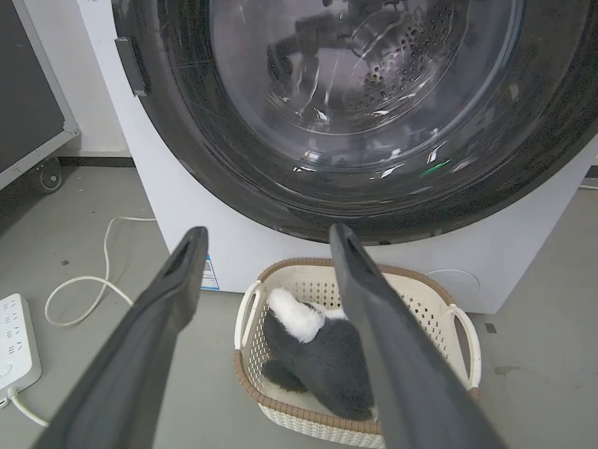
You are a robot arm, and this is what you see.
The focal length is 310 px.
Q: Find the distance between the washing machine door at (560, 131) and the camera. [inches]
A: 11.9 inches
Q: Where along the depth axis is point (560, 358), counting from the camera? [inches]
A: 21.1 inches
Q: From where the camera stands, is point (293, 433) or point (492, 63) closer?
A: point (492, 63)
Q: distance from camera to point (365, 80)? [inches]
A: 14.5 inches
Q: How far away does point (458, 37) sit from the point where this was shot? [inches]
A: 12.9 inches
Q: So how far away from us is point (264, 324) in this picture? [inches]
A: 19.3 inches
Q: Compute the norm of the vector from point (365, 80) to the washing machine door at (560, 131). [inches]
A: 8.1 inches
